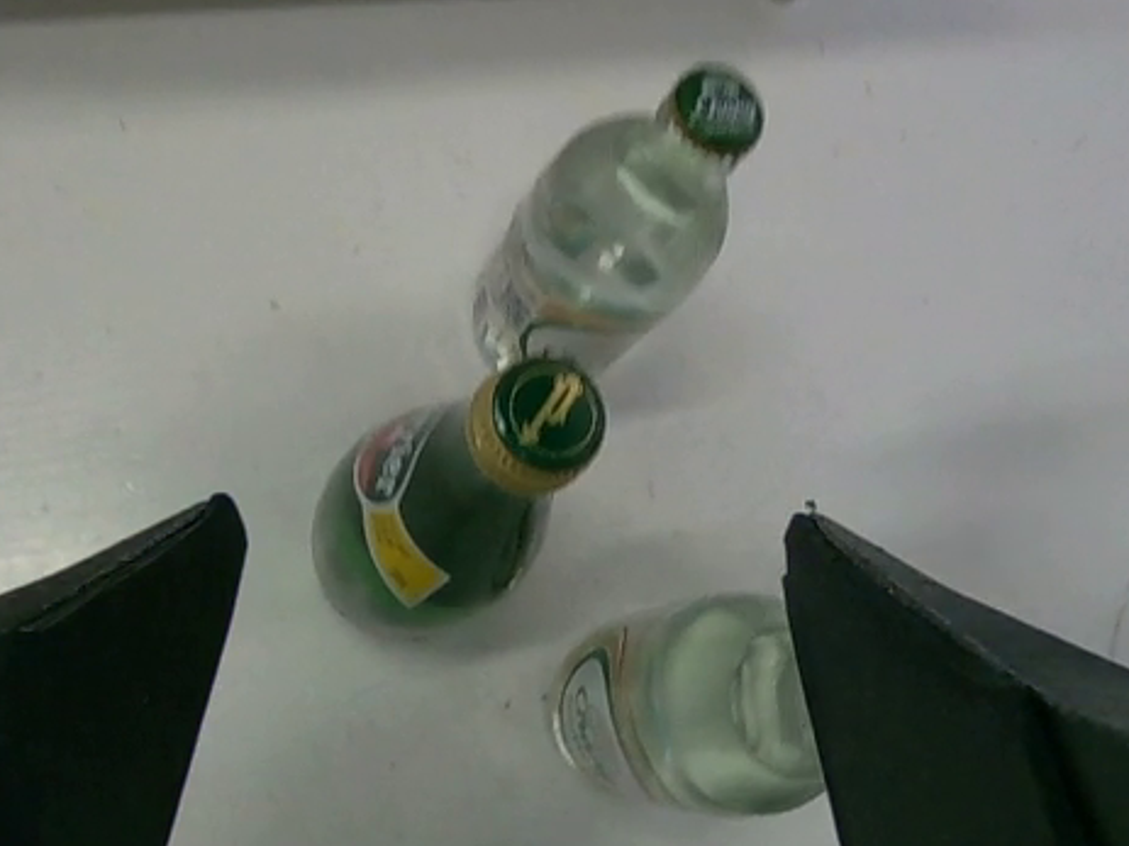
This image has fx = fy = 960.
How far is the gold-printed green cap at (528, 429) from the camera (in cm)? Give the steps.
True size ≈ 2.9 cm
Opposite edges: (475, 457), (599, 394)
Size in the image = √((599 − 475)² + (457 − 394)²) = 139 px
Depth = focal length × true size ÷ size in the image = 960 × 2.9 ÷ 139 = 20.0 cm
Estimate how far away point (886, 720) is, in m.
0.105
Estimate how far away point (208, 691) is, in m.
0.138
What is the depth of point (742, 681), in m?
0.255
